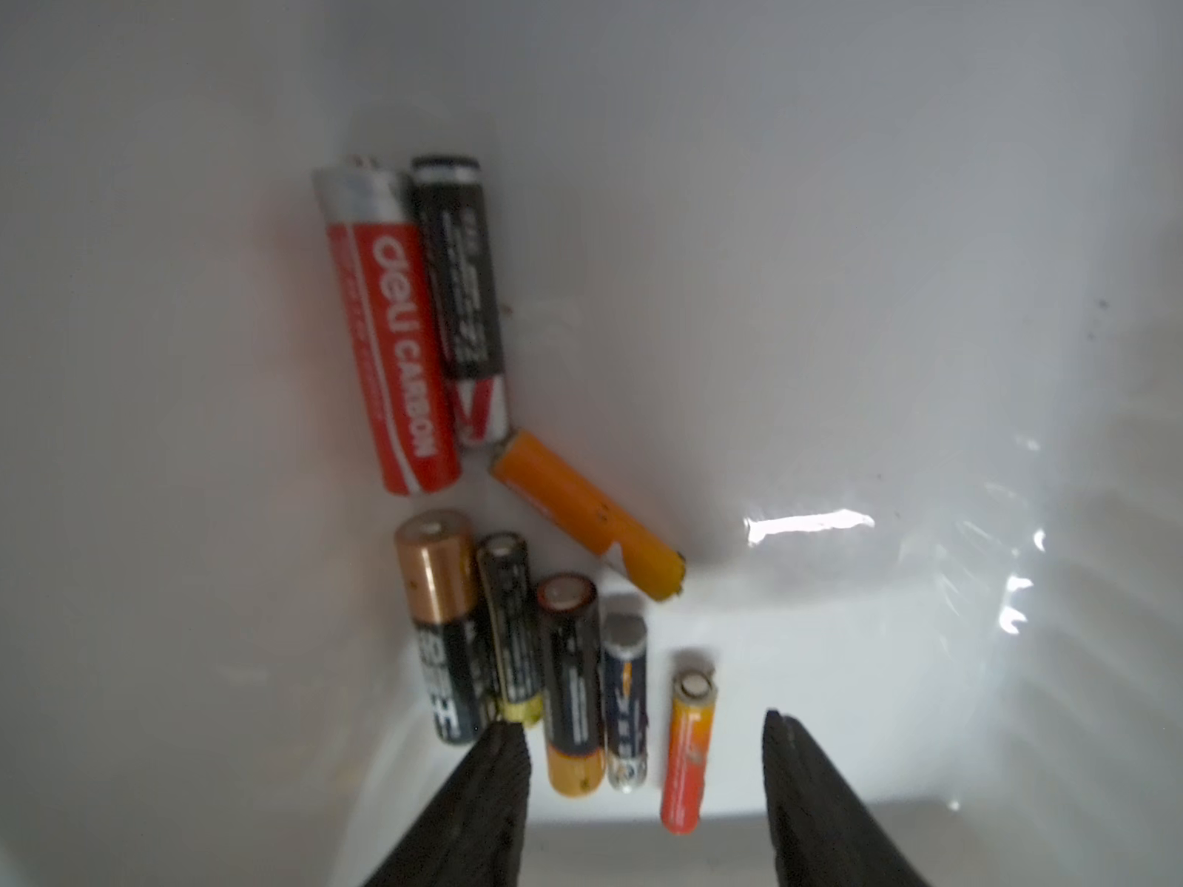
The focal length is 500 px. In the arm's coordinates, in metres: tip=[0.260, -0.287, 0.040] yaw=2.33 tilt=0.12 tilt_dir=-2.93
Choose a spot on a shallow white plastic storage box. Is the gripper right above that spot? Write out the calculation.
Shallow white plastic storage box: at (945, 231)
Going straight down, the gripper lands at: (643, 671)
Offset right in the image ≈ 0.055 m
Offset up in the image ≈ 0.086 m
Image right, in the arm's axes = (cos(yaw), sin(yaw)) = (cos(2.33), sin(2.33)) = (-0.688, 0.725)
Image up, in the arm's axes = (-sin(yaw), cos(yaw)) = (-0.725, -0.688)
Move = offset right × image right + offset up × image up = 0.055 × (-0.688, 0.725) + 0.086 × (-0.725, -0.688) = (-0.100, -0.019) m
New position = tip + move = (0.260, -0.287) + (-0.100, -0.019) = (0.160, -0.306) m
Distance to move = √((-0.100)² + (-0.019)²) = 0.102 m
Lined up (within 0.02 m)? 0.102 ≥ 0.02, so no
